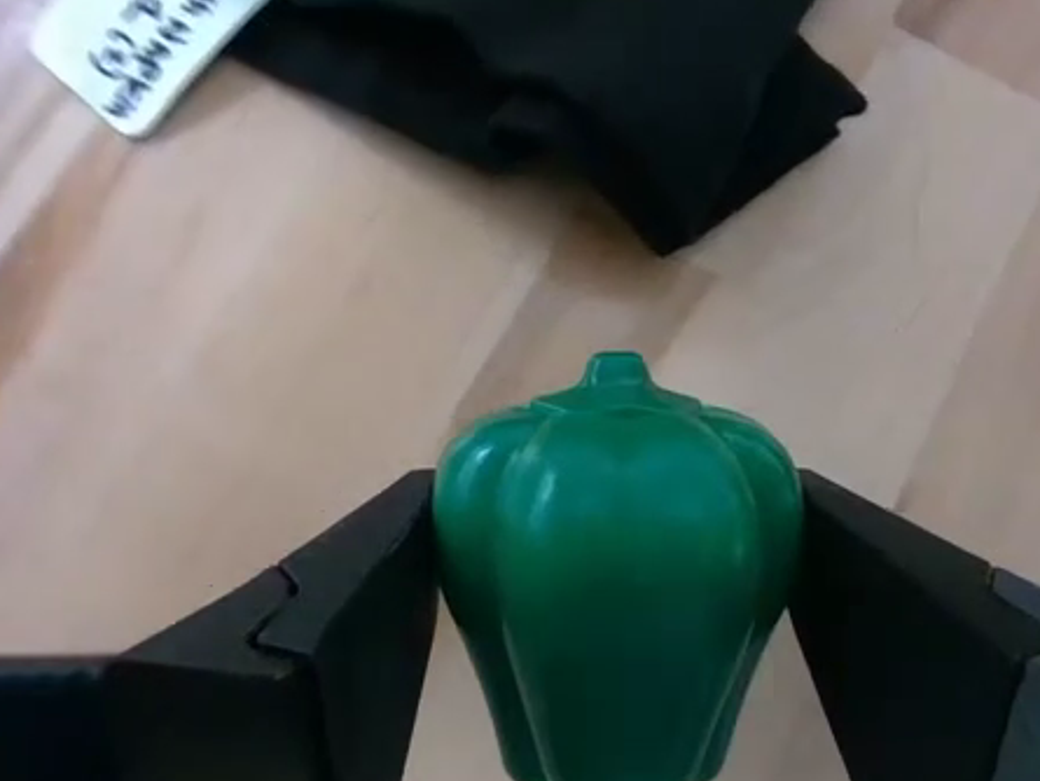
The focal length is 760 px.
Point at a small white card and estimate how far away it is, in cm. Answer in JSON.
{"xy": [146, 10], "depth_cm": 15.5}
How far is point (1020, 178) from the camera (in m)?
0.158
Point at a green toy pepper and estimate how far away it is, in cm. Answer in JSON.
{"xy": [620, 501], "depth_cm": 8.4}
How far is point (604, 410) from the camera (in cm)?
9.2
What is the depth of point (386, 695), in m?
0.079
